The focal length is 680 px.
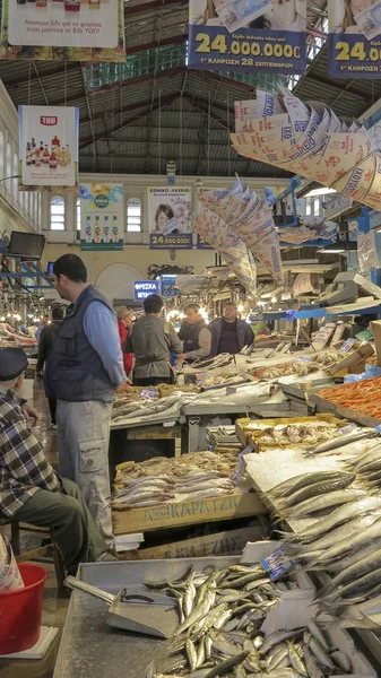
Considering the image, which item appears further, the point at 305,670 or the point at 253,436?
the point at 253,436

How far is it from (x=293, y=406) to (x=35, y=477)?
10.4 feet

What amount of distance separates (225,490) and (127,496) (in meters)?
0.59

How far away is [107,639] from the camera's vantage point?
265 cm

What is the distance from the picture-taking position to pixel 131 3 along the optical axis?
690 inches

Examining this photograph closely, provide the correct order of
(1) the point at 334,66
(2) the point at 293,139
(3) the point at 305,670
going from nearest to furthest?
1. (3) the point at 305,670
2. (2) the point at 293,139
3. (1) the point at 334,66

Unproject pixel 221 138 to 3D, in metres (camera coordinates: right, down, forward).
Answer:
(1.51, -9.94, 33.53)

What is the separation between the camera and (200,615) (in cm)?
263

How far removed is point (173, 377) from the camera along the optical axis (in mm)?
9336

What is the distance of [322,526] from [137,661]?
2.82 feet

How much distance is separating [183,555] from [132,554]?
30 cm

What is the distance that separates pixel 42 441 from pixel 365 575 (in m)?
8.51

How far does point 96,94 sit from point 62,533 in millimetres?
23879

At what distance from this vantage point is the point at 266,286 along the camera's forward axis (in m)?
15.1

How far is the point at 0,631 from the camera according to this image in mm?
3496

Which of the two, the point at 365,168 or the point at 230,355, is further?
the point at 230,355

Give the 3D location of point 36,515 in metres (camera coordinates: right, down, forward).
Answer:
(-0.89, 1.03, 3.93)

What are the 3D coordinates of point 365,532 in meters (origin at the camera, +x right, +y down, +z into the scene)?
(0.63, 0.70, 2.44)

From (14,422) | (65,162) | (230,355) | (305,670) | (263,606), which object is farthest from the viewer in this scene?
(65,162)

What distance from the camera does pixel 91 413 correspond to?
4.69 meters

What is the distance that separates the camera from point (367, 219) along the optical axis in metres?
9.98

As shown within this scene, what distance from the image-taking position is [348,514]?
2719 millimetres
